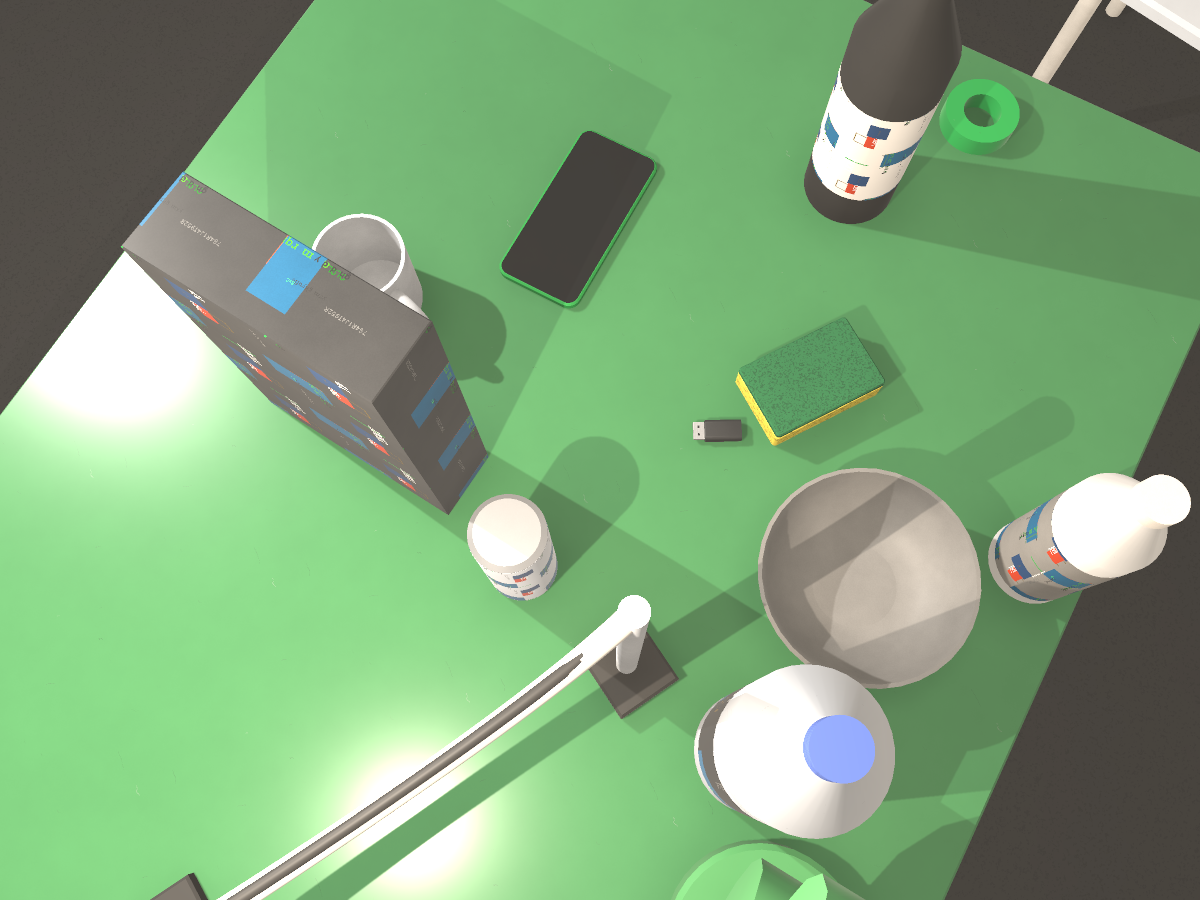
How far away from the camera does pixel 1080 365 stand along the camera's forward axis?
85.8 cm

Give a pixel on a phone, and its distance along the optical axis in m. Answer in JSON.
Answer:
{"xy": [578, 219], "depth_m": 0.890}

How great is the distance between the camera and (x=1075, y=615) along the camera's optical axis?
5.526ft

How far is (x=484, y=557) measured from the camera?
2.245ft

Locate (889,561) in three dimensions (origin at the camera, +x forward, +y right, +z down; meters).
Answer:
(0.811, 0.222, 0.085)

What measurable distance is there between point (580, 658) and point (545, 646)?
26.9 centimetres

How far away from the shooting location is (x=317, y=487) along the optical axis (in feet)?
2.746

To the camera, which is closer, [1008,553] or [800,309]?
[1008,553]

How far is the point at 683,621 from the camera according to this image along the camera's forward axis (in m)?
0.804

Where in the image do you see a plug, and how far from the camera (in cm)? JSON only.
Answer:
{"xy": [718, 430], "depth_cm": 83.7}

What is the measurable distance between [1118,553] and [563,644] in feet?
1.269

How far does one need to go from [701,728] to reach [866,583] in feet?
0.571

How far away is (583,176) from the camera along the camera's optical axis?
0.902 metres

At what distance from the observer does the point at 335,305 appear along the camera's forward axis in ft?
1.905

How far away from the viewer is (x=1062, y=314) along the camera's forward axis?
870 millimetres

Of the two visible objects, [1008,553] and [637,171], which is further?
[637,171]

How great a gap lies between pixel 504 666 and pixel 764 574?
0.206 metres

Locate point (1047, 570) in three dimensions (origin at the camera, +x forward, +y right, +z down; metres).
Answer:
(0.724, 0.306, 0.082)
